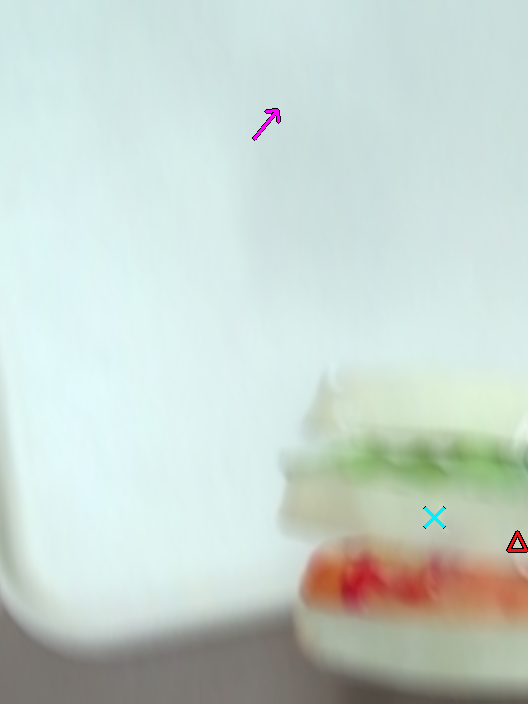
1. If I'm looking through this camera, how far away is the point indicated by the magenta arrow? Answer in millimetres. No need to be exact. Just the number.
345
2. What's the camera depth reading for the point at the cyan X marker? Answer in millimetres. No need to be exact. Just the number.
143
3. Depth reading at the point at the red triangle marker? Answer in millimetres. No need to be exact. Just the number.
133
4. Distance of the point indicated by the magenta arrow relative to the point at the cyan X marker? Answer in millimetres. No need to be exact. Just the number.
233
